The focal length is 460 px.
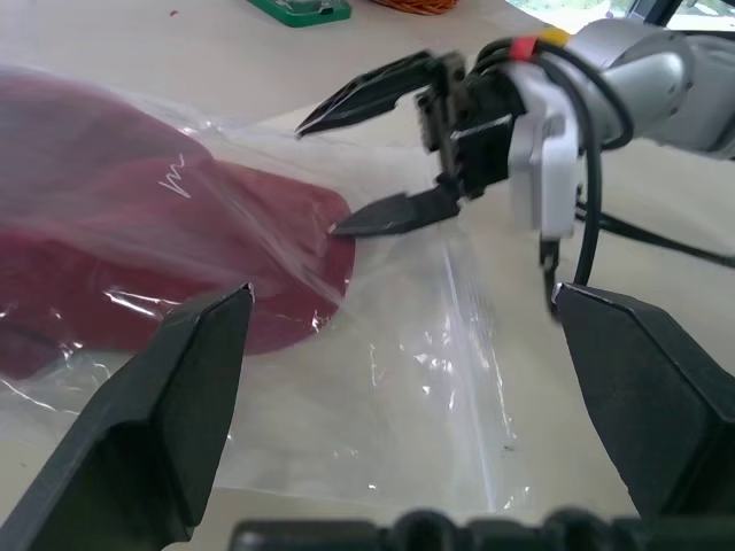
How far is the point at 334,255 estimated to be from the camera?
10.12 inches

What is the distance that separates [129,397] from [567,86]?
21.7cm

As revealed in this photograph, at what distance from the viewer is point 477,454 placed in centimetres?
22.0

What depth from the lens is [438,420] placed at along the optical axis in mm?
227

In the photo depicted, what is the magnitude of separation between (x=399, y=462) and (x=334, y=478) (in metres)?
0.031

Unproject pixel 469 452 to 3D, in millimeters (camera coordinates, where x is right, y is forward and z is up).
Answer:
(50, 219, -86)

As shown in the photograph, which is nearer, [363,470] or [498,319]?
[363,470]

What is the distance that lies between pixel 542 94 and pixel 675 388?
6.71 inches

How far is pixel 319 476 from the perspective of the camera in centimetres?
19.9

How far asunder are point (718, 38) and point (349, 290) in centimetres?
23.9

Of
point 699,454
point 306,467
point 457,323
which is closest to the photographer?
point 699,454

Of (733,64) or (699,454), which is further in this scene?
(733,64)

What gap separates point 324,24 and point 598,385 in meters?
0.485

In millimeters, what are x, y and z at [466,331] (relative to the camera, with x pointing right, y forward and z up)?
(58, 264, -32)

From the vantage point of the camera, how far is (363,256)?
28.2 cm

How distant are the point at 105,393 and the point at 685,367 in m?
0.084

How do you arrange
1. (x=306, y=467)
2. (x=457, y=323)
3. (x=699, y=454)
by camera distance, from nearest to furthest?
(x=699, y=454) → (x=306, y=467) → (x=457, y=323)

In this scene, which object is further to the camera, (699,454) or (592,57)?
(592,57)

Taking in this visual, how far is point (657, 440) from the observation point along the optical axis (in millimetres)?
69

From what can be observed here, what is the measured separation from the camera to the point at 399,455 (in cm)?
21.2

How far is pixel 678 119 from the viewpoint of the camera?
0.822 feet

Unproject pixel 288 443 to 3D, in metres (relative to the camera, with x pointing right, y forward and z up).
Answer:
(-0.035, 0.204, -0.076)

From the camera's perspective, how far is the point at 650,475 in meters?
0.070
